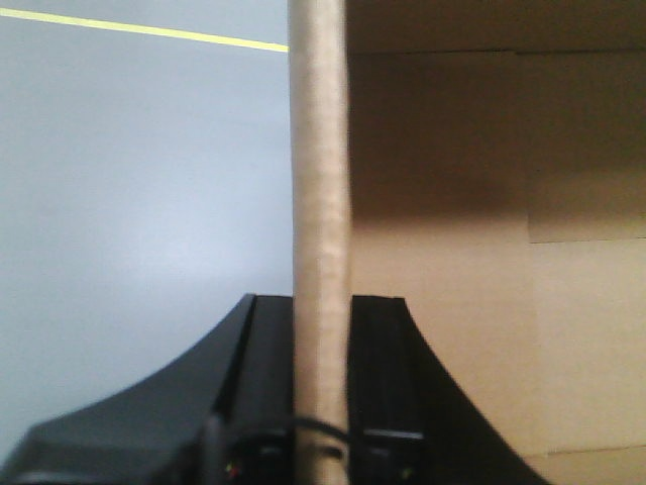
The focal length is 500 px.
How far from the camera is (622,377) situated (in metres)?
0.311

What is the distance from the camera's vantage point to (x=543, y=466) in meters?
0.298

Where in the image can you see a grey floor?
[132,202]

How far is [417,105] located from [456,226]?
81 millimetres

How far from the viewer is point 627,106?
0.336 metres

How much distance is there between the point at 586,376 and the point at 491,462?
0.289m

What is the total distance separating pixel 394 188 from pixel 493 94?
0.301ft

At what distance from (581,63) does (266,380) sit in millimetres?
340

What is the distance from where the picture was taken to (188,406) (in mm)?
69

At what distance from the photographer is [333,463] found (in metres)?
0.080

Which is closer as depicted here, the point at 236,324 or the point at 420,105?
the point at 236,324

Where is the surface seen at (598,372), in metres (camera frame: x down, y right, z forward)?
(0.094, 0.177, 0.310)

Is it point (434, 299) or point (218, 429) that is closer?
point (218, 429)

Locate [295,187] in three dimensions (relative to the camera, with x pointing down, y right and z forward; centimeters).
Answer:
(-0.6, -0.3, 9.6)

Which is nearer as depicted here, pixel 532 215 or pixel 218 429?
pixel 218 429

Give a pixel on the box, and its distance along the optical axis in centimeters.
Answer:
(321, 152), 9.1 centimeters

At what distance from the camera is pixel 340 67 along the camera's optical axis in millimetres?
92

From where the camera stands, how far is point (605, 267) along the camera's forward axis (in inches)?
12.82

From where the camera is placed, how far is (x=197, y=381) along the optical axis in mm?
78
